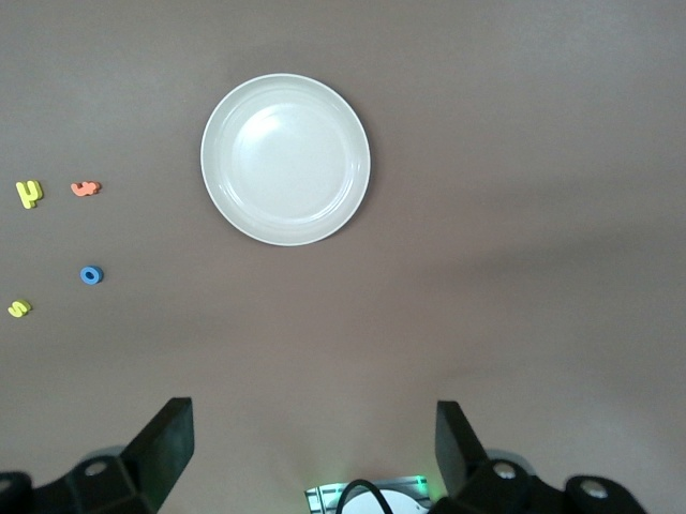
pixel (617,470) distance to camera (cm):
64.8
the beige plate located at (286,160) camera depth (cm):
50.2
pixel (572,139) depth (cm):
49.5
pixel (397,421) distance from the beige plate located at (286,160) (cm):
41.3
pixel (397,421) camera depth (cm):
62.5
pixel (561,308) observed depth (cm):
56.3
spatial distance pixel (349,114) to pixel (561,308) (cm):
38.3
